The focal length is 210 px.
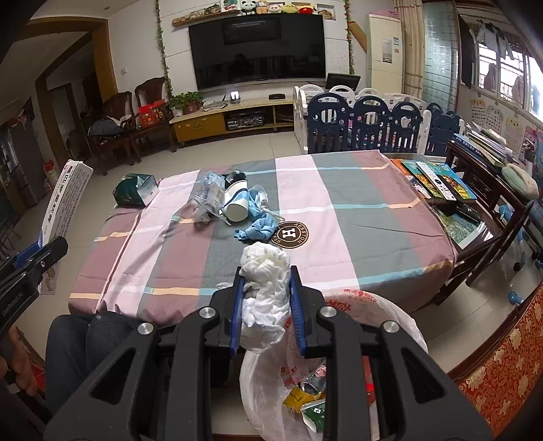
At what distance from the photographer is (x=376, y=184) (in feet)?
1.817

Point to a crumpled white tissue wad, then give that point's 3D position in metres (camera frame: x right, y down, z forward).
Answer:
(265, 275), at (-0.002, 0.029, 0.108)

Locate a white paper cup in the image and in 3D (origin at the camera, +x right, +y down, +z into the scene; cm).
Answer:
[238, 204], at (-6.7, -3.5, 45.4)

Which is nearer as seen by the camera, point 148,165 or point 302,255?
point 302,255

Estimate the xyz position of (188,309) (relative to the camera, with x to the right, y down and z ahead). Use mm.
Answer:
(-140, 155, 321)

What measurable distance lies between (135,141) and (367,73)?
3.262 m

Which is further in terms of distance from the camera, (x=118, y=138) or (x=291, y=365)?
(x=118, y=138)

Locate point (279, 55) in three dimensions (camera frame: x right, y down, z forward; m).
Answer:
(0.135, -2.045, 1.996)

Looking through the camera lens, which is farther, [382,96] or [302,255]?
[382,96]

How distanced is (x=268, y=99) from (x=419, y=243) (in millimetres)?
2451

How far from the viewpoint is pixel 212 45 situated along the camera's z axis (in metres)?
1.827

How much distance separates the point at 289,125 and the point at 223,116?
786 mm

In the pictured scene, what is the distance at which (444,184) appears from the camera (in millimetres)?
469

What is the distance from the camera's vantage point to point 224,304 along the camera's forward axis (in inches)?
3.34

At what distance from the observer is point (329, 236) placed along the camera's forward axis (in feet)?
1.386

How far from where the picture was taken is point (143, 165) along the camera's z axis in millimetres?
2186

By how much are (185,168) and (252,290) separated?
6.658ft

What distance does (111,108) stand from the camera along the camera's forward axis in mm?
2048

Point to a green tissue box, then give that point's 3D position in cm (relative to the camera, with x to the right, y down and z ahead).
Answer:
(136, 190), at (-40.8, -9.1, 54.6)

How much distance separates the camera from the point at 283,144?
82.21 inches

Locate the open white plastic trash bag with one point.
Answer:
(343, 305)
